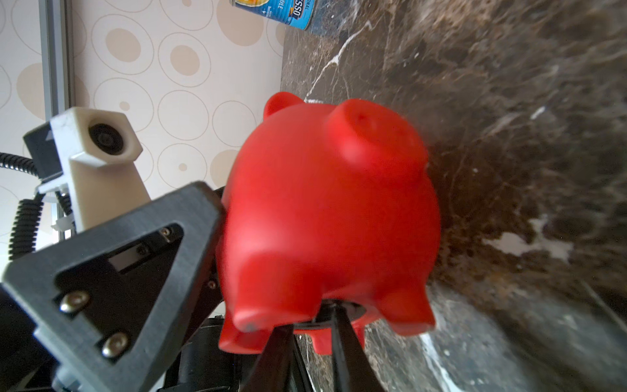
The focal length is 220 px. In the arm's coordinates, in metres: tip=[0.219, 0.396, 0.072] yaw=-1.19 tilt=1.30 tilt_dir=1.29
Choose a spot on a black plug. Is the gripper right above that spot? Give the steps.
Black plug: at (355, 310)
Spot straight below the gripper: (313, 320)
Error right in the picture ≈ 0.010 m
Error up in the picture ≈ 0.004 m
Picture right, in the arm's axes = (cos(yaw), sin(yaw)) = (cos(-1.19), sin(-1.19)) = (0.372, -0.928)
Picture up, in the arm's axes = (-sin(yaw), cos(yaw)) = (0.928, 0.372)
Move = error right × picture right + error up × picture up = 0.010 × (0.372, -0.928) + 0.004 × (0.928, 0.372) = (0.007, -0.008) m
Goal = tip + move = (0.219, 0.396) + (0.007, -0.008) = (0.226, 0.388) m
Distance to move = √(0.007² + (-0.008)²) = 0.011 m
Lined up (within 0.02 m)? 0.011 < 0.02, so yes
